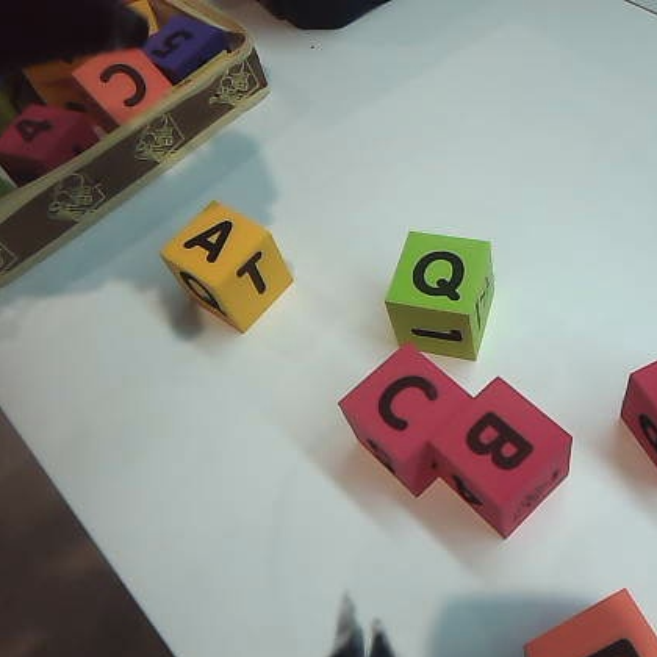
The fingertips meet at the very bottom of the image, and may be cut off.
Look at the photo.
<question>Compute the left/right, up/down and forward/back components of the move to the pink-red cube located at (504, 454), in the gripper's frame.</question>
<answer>Right 4.0 cm, down 13.2 cm, forward 21.2 cm.</answer>
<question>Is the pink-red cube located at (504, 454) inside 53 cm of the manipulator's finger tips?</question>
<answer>Yep.</answer>
